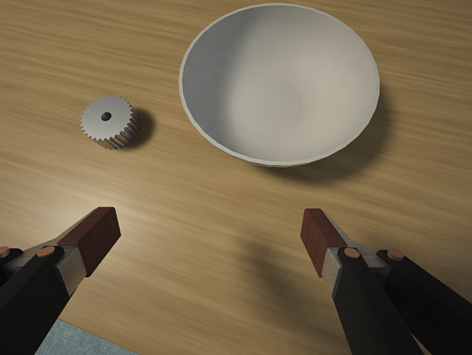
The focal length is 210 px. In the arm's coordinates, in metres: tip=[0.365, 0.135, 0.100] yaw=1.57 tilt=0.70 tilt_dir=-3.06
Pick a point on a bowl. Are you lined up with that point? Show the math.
Bowl: pixel (278, 84)
Spot straight below the gripper: (225, 232)
Offset right in the picture ~ 0.052 m
Offset up in the picture ~ 0.150 m
Picture right, in the arm's axes = (cos(yaw), sin(yaw)) = (cos(1.57), sin(1.57)) = (0.001, 1.000)
Picture up, in the arm's axes = (-sin(yaw), cos(yaw)) = (-1.000, 0.001)
Move = offset right * picture right + offset up * picture up = 0.052 * (0.001, 1.000) + 0.150 * (-1.000, 0.001) = (-0.150, 0.052) m
New position = tip + move = (0.365, 0.135) + (-0.150, 0.052) = (0.215, 0.187) m
Distance to move = sqrt((-0.150)**2 + 0.052**2) = 0.159 m
Lined up (within 0.02 m)? 0.159 >= 0.02, so no
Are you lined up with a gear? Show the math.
Gear: pixel (115, 128)
Spot straight below the gripper: (225, 232)
Offset right in the picture ~ -0.103 m
Offset up in the picture ~ 0.091 m
Picture right, in the arm's axes = (cos(yaw), sin(yaw)) = (cos(1.57), sin(1.57)) = (0.001, 1.000)
Picture up, in the arm's axes = (-sin(yaw), cos(yaw)) = (-1.000, 0.001)
Move = offset right * picture right + offset up * picture up = -0.103 * (0.001, 1.000) + 0.091 * (-1.000, 0.001) = (-0.091, -0.103) m
New position = tip + move = (0.365, 0.135) + (-0.091, -0.103) = (0.274, 0.032) m
Distance to move = sqrt((-0.091)**2 + (-0.103)**2) = 0.137 m
Lined up (within 0.02 m)? 0.137 >= 0.02, so no
